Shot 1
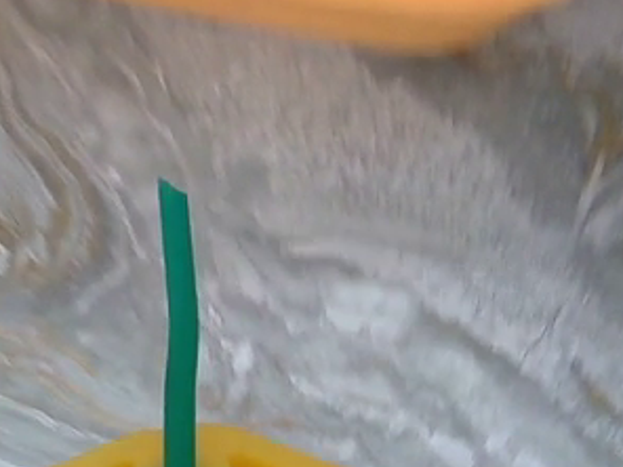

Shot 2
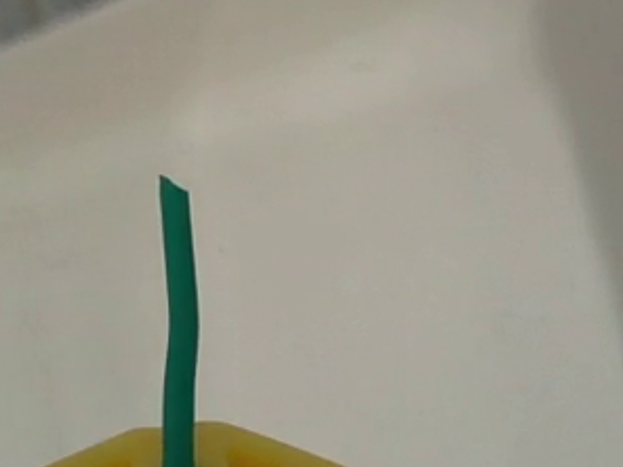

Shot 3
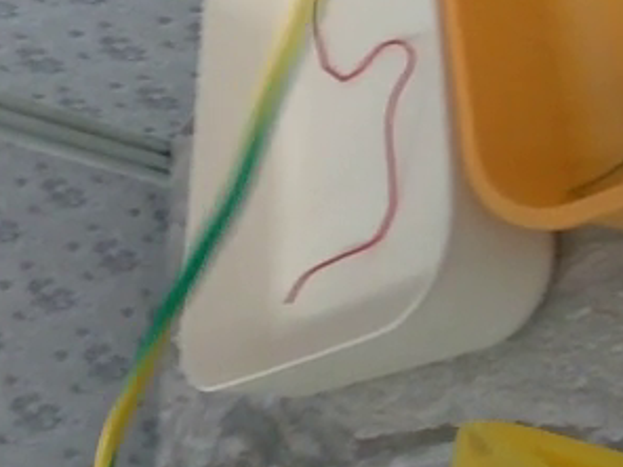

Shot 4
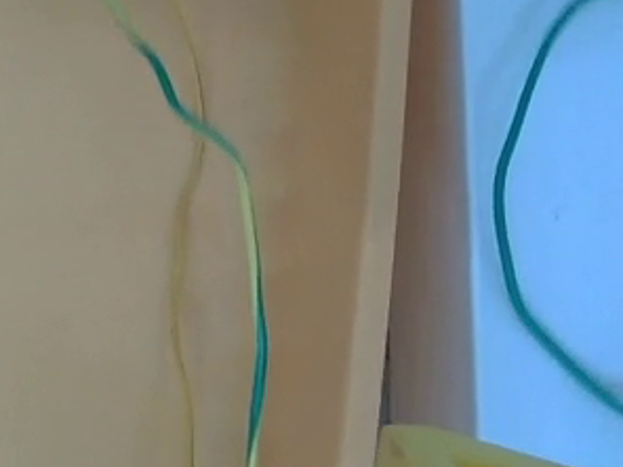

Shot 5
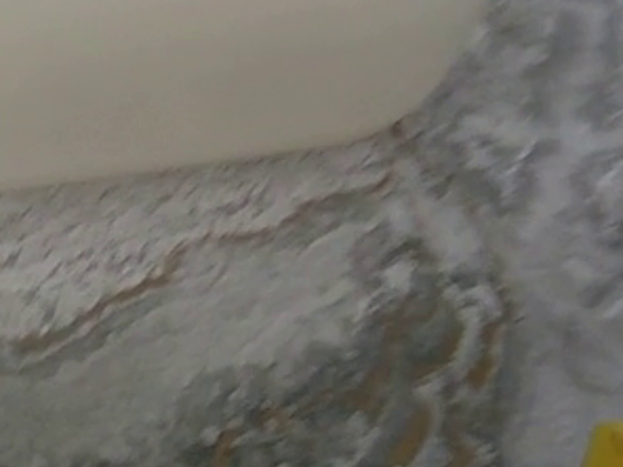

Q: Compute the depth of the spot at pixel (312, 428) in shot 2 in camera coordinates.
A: approximately 24.0 centimetres
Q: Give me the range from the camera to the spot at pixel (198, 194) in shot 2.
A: approximately 25.7 centimetres
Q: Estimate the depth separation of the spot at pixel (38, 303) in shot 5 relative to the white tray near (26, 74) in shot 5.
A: approximately 2.6 centimetres
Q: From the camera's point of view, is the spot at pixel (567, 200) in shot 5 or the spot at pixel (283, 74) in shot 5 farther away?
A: the spot at pixel (567, 200) in shot 5
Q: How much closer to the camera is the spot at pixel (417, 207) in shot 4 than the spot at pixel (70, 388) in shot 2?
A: 7.1 centimetres
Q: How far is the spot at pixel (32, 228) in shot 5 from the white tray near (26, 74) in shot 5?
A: approximately 4.5 centimetres
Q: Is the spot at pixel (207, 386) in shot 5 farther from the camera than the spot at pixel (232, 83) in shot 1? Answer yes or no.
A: no
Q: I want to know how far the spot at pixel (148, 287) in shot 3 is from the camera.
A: approximately 85.6 centimetres
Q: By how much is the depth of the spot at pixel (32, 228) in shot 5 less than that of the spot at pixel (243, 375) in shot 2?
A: 8.2 centimetres
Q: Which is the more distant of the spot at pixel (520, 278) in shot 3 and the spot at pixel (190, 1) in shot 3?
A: the spot at pixel (190, 1) in shot 3
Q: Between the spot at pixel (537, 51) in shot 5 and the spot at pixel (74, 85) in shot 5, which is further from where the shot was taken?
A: the spot at pixel (537, 51) in shot 5
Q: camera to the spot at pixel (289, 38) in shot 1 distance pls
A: approximately 24.6 centimetres
